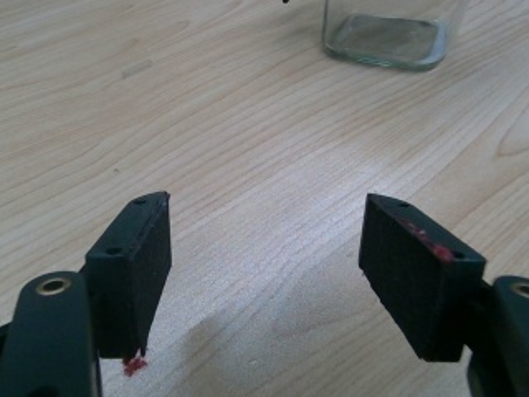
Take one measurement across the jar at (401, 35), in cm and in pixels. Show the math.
Physical size ≈ 7.7 cm
Edges: (323, 35), (455, 35)
Size in pixels = 455 - 323 = 132 px
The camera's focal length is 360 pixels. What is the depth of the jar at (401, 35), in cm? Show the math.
Depth = focal length · physical size / size in pixels = 360 · 7.7 / 132 = 21.0 cm
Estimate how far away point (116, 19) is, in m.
0.285
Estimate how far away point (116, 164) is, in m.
0.174
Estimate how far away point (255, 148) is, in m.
0.174
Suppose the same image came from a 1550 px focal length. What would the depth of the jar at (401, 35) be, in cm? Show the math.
Depth = focal length · physical size / size in pixels = 1550 · 7.7 / 132 = 90.4 cm
